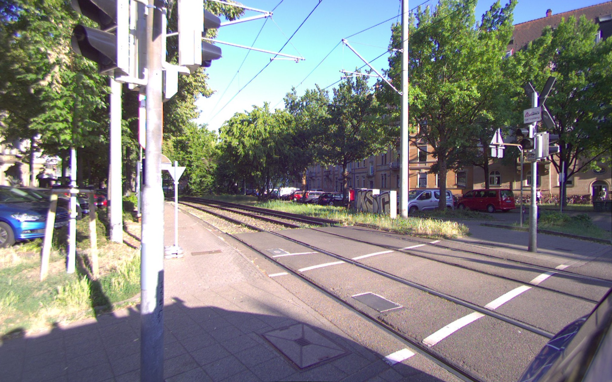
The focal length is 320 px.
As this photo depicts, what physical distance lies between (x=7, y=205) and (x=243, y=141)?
22.0 m

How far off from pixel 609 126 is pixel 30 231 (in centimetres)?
3465

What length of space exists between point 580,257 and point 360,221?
23.5ft

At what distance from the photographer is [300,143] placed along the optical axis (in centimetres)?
3149

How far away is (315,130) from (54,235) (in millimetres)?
25546

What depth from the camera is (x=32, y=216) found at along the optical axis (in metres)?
8.10

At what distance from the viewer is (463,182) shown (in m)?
42.3

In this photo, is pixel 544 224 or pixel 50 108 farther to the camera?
pixel 544 224

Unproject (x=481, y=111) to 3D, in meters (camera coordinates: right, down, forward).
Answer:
(11.10, -4.52, 19.57)

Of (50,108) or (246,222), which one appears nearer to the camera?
(50,108)

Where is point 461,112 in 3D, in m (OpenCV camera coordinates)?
(10.19, -4.63, 20.22)

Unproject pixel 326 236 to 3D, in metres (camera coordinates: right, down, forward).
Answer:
(0.77, 1.45, 9.67)

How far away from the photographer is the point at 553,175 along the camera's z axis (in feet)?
119

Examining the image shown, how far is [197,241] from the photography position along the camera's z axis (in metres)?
8.40

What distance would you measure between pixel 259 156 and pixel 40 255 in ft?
74.2

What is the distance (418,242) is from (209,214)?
14.5m

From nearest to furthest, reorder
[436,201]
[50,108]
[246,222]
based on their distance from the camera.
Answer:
[50,108], [246,222], [436,201]

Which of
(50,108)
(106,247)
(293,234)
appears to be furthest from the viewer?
(293,234)

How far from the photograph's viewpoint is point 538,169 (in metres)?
41.2

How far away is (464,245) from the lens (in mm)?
8224

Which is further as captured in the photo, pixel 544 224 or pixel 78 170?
pixel 78 170

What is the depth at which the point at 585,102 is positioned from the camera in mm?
22681

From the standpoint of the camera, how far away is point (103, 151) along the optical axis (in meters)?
35.4
